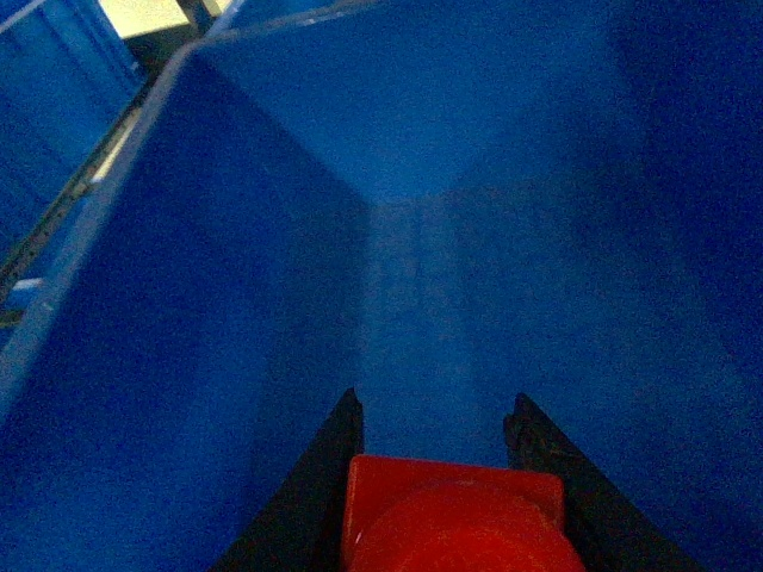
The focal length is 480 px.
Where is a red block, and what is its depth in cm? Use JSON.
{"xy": [453, 514], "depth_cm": 6.5}
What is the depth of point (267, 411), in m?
0.341
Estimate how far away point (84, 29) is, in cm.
68.3
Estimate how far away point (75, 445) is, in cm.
19.4
